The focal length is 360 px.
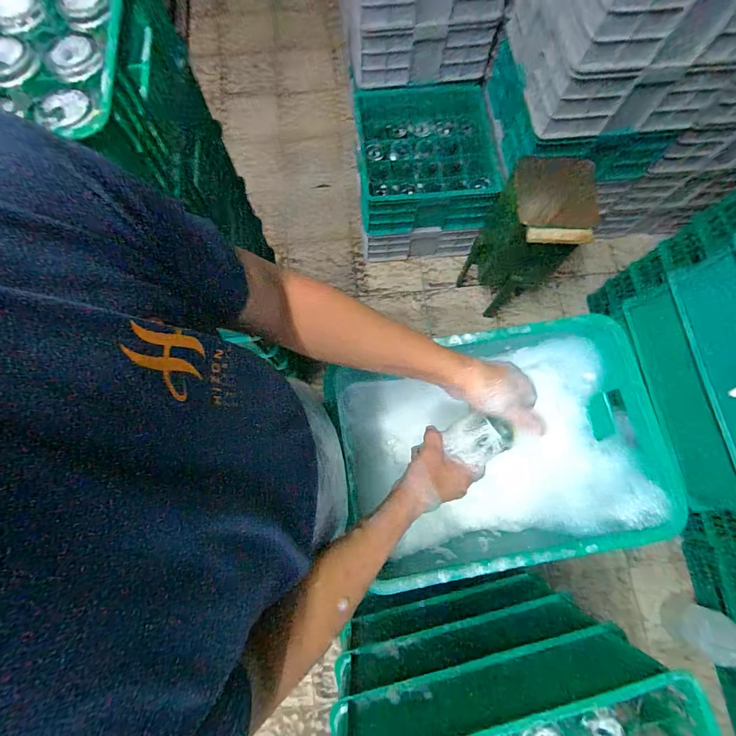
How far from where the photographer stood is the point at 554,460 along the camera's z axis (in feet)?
2.311

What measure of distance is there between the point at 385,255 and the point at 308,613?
1.439m

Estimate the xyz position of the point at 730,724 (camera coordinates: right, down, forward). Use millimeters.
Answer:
(1043, 1026, 1046)

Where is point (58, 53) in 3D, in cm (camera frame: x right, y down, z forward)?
(-30.3, -30.8, 35.6)

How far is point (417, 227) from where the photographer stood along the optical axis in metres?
1.436

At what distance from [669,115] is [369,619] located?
1.639 meters

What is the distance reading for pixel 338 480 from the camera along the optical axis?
0.475 meters

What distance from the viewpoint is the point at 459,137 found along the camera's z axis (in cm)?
139.0

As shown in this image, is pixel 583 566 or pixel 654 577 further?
pixel 583 566

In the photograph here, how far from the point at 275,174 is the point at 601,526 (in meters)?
1.837

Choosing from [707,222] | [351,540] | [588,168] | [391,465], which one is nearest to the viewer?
[351,540]

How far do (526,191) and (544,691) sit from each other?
1.426 metres

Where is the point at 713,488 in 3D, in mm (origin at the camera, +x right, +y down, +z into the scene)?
(763, 266, 802)

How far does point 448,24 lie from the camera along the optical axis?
124.6 cm

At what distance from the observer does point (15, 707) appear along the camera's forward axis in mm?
254

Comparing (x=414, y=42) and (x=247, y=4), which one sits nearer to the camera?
(x=414, y=42)

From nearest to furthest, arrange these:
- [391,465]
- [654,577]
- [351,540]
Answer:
[351,540] < [391,465] < [654,577]

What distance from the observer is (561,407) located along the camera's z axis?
73.3 cm

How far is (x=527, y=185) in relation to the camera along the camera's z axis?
132.4cm

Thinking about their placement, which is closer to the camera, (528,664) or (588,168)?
(528,664)

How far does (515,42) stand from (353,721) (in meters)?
1.843

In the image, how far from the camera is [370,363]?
449 millimetres

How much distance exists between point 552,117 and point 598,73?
14.6 cm
